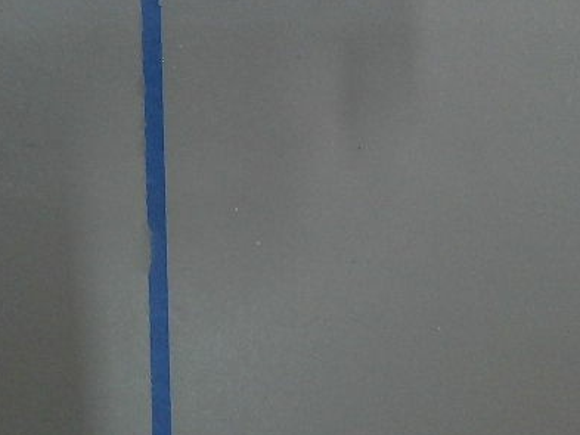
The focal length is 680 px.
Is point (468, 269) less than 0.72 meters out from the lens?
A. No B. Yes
B

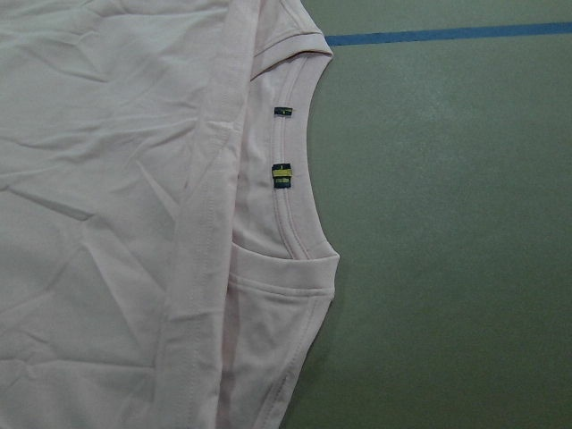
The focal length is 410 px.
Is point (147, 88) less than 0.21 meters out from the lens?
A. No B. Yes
A

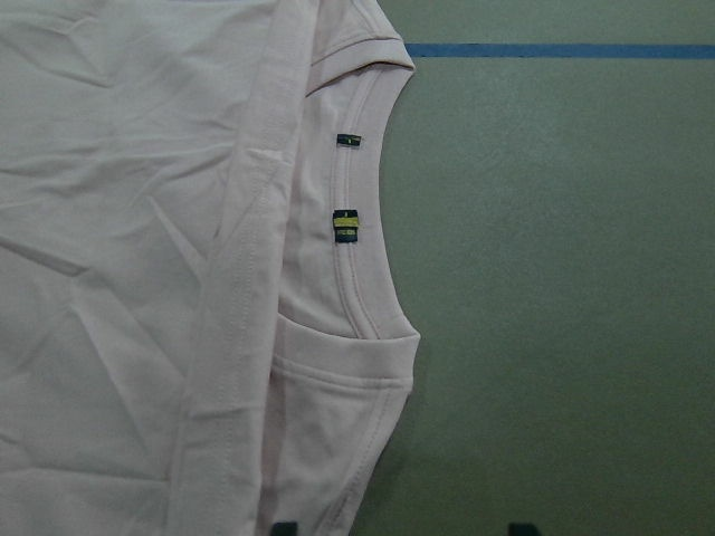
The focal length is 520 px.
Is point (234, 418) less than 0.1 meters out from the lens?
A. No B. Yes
A

